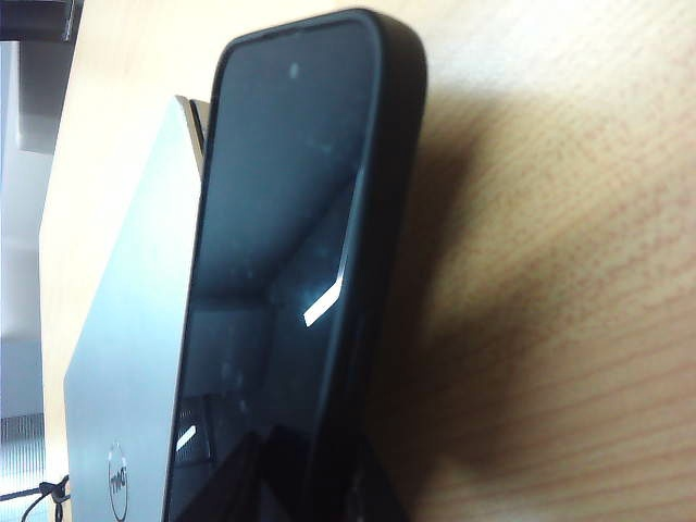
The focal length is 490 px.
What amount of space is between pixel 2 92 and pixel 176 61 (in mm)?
1943

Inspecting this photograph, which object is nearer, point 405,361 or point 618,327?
point 618,327

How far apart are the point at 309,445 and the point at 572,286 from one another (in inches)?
2.06

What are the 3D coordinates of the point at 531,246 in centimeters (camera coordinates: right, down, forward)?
(3.2, -0.2, 8.9)

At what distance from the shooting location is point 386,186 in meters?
0.08

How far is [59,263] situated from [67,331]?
0.09 meters

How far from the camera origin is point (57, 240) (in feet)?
1.88

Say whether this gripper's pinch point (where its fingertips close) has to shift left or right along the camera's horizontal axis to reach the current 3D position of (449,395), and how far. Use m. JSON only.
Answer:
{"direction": "right", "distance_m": 0.029}

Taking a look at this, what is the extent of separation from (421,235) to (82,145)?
0.44 meters

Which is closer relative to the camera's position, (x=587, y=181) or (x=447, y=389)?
(x=587, y=181)

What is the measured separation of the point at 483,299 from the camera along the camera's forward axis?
0.10 m

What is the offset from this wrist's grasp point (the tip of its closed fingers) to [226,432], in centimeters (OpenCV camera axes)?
(-2.1, 0.3, 2.0)

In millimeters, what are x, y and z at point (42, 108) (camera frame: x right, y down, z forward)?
(-1112, -540, 1772)

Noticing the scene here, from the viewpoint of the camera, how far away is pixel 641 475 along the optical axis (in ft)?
0.24

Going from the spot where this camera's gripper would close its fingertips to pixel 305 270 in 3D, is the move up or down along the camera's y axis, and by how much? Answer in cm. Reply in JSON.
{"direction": "up", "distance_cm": 3.5}

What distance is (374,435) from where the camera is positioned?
0.12 meters

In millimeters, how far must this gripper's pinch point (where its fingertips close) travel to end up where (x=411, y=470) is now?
29

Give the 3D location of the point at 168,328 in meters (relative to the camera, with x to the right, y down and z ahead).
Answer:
(-0.071, 0.027, 0.190)

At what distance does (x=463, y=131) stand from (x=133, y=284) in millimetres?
181

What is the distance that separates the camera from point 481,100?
0.10 metres

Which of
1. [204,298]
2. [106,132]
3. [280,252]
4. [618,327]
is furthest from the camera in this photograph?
[106,132]

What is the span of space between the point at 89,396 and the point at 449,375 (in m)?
0.28

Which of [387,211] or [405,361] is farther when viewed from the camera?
[405,361]

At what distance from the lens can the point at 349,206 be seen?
8.0 centimetres

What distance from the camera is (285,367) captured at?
9.5 centimetres

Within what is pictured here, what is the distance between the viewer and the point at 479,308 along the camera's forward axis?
0.10 metres

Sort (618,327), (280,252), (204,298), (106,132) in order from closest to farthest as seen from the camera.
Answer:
(618,327) < (280,252) < (204,298) < (106,132)
